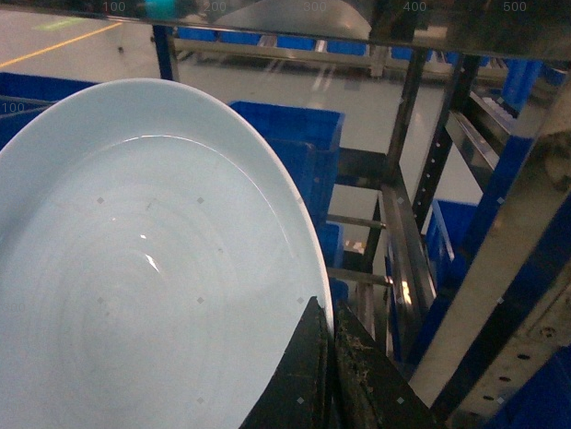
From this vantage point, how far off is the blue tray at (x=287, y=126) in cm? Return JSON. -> {"value_cm": 106.6}
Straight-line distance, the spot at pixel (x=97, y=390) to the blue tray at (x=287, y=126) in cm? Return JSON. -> {"value_cm": 98.8}
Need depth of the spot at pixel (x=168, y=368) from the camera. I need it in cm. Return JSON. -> {"value_cm": 12.4}
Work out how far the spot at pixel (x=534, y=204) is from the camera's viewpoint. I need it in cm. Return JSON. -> {"value_cm": 24.5}
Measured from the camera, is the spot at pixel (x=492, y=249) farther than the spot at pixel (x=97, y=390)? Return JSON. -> {"value": true}
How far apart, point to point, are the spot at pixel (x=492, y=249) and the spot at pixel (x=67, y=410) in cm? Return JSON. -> {"value_cm": 27.9}
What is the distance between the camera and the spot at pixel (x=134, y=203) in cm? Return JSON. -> {"value_cm": 14.6}
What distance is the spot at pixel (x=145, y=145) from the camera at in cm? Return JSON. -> {"value_cm": 14.5}
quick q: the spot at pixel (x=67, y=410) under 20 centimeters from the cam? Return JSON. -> {"value": true}
